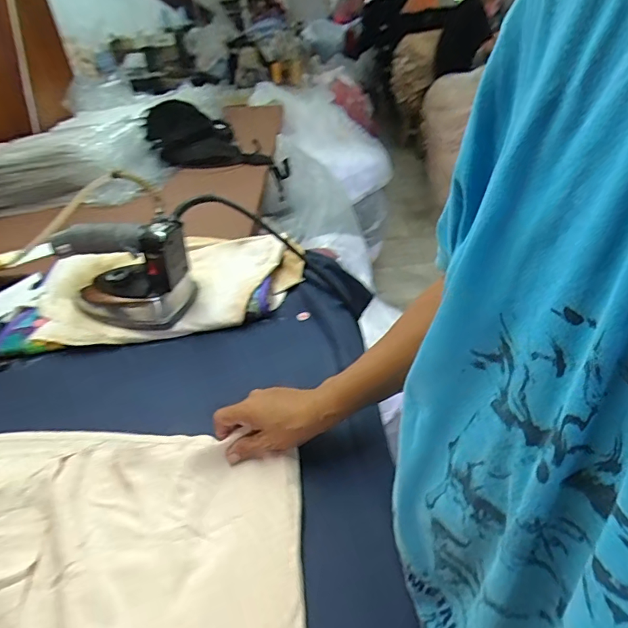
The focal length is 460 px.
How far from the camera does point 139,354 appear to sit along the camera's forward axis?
647 mm

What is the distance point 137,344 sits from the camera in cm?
65.5

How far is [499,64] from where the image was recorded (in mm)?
206

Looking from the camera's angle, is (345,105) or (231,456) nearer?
(231,456)

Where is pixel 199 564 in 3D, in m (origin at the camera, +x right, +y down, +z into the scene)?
(-0.098, 0.215, 0.394)

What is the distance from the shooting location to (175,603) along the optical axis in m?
0.37

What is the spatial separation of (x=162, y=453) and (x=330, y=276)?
371 mm

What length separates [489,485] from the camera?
0.690 ft

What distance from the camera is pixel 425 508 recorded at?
25.7 cm

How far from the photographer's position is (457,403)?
23.2cm

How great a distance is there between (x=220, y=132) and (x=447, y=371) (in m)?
1.26

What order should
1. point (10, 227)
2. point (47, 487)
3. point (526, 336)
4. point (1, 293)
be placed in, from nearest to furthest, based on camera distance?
1. point (526, 336)
2. point (47, 487)
3. point (1, 293)
4. point (10, 227)

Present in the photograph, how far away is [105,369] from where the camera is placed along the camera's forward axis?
63.8 centimetres

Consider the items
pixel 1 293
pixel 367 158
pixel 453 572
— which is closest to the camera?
pixel 453 572

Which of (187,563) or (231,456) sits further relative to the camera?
(231,456)

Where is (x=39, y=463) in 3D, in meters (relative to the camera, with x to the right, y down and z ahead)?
(-0.297, 0.162, 0.498)

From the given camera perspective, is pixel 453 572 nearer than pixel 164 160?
Yes

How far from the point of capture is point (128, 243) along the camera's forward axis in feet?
2.01

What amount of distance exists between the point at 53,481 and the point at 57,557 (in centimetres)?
8.2

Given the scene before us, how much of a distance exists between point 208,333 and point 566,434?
1.806 ft

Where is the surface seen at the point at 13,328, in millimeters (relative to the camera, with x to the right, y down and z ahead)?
(-449, 22, 688)

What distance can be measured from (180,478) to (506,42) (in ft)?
1.43

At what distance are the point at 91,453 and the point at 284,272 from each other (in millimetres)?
368
